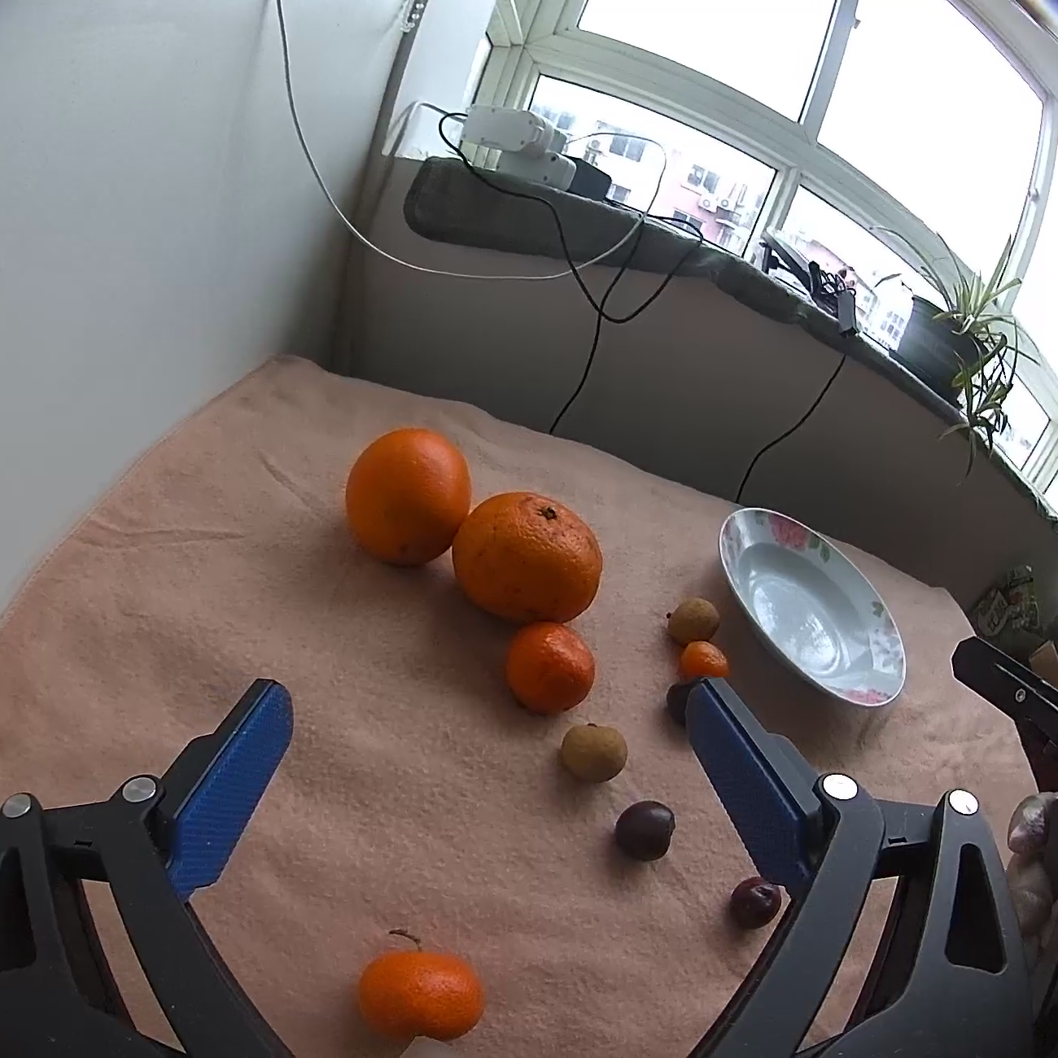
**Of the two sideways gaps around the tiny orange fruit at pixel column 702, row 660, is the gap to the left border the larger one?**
yes

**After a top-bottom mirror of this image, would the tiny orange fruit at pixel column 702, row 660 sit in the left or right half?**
right

